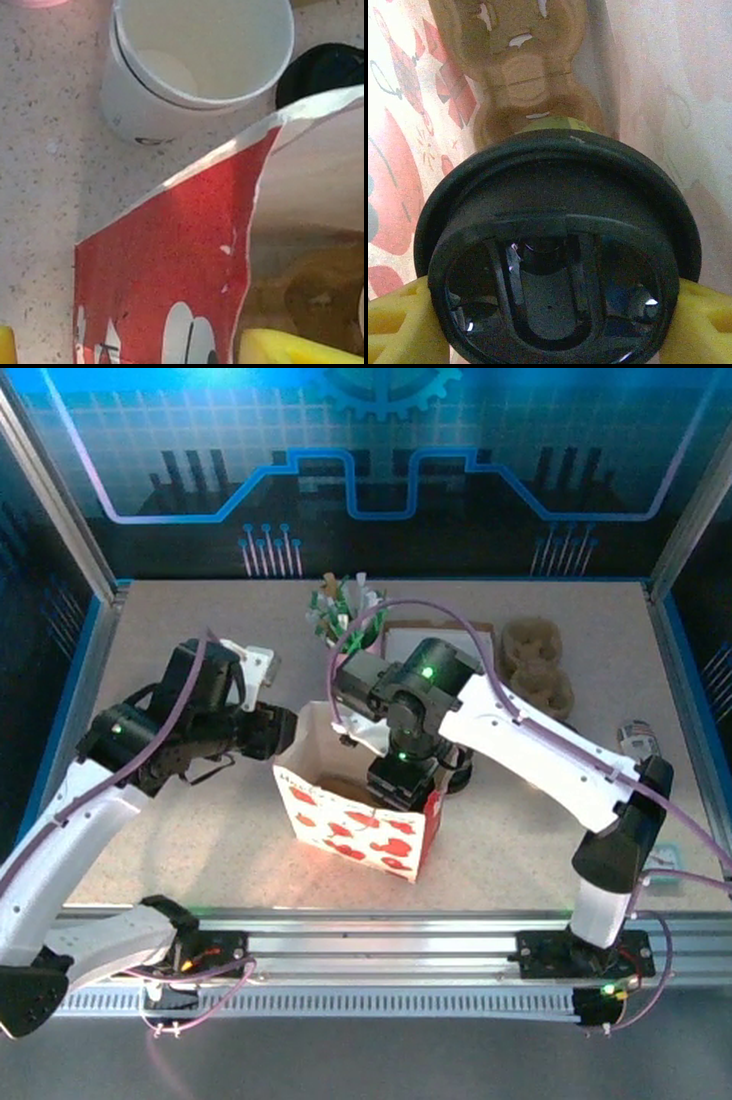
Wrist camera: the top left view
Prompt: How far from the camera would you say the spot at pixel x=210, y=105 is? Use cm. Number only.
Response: 26.1

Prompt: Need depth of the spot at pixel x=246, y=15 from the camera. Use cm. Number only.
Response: 29.6

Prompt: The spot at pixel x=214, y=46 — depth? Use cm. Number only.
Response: 33.0

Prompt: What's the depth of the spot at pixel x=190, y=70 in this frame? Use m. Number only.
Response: 0.373

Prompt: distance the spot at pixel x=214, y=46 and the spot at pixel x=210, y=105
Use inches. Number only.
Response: 3.2

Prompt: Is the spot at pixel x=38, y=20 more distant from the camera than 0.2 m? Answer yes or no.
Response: Yes

